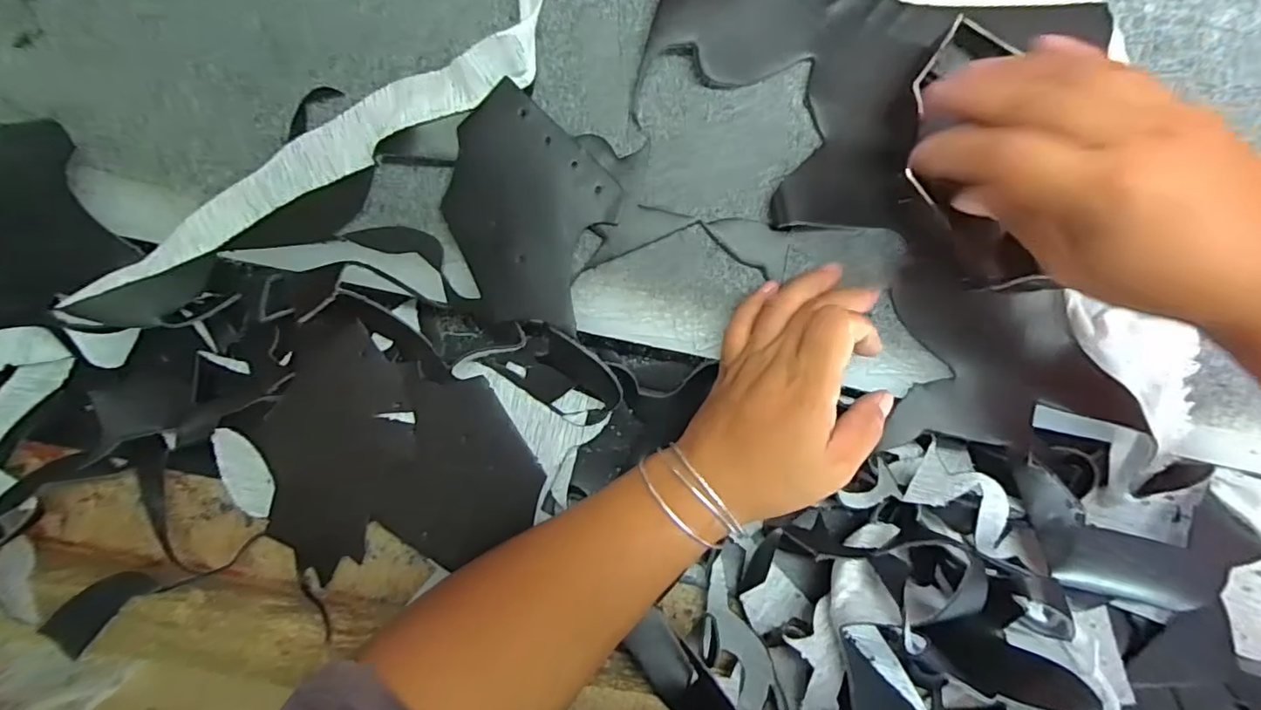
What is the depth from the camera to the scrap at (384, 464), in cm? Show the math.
Opposite edges: (257, 447), (528, 447)
Actual size across the view: about 17.0 cm
Size in pixels = 528 - 257 = 271 px
Focal length: about 570 px
Depth = focal length * actual size / size in pixels = 570 * 17.0 / 271 = 35.8 cm
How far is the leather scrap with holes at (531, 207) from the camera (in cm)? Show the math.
Opposite edges: (553, 121), (484, 318)
Actual size across the view: about 12.3 cm
Size in pixels = sqrt((553 - 484)^2 + (318 - 121)^2) = 209 px
Depth = focal length * actual size / size in pixels = 570 * 12.3 / 209 = 33.5 cm
